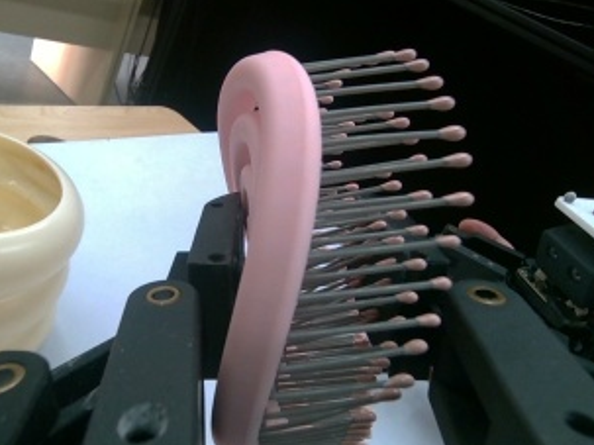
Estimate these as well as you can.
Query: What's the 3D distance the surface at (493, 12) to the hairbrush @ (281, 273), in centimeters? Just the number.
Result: 117.2
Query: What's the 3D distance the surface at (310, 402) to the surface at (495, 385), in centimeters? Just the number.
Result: 3.5
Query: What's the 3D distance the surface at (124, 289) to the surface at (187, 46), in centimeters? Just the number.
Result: 130.1
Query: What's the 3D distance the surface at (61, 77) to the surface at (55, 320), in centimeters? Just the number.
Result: 200.4
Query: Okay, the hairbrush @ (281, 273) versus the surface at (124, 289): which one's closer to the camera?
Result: hairbrush @ (281, 273)
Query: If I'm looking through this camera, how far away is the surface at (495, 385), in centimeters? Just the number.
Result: 5.8
